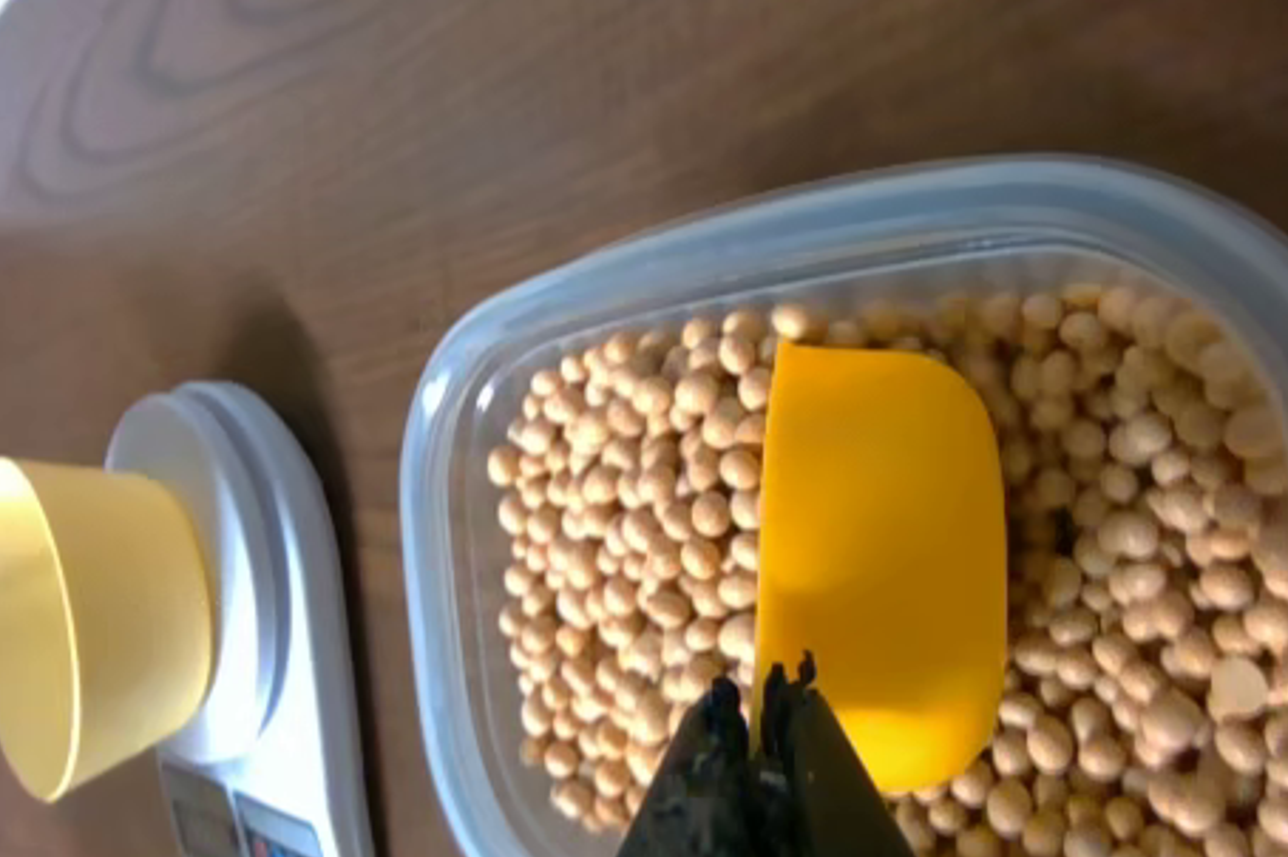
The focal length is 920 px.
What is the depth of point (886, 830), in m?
0.07
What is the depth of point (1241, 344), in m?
0.10
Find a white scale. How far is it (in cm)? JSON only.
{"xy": [262, 770], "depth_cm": 34.4}
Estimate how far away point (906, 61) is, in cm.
18.7
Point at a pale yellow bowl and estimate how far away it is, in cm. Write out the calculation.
Pixel: (92, 614)
Opposite edges: (90, 469), (90, 776)
Size in pixels = 776 − 469 = 307 px
Actual size ≈ 10.3 cm
Distance = focal length × actual size ÷ size in pixels = 920 × 10.3 ÷ 307 = 30.9 cm
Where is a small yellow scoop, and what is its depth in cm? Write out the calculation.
Pixel: (886, 554)
Opposite edges: (763, 564), (1006, 573)
Size in pixels = √((1006 − 763)² + (573 − 564)²) = 243 px
Actual size ≈ 3.1 cm
Distance = focal length × actual size ÷ size in pixels = 920 × 3.1 ÷ 243 = 11.7 cm
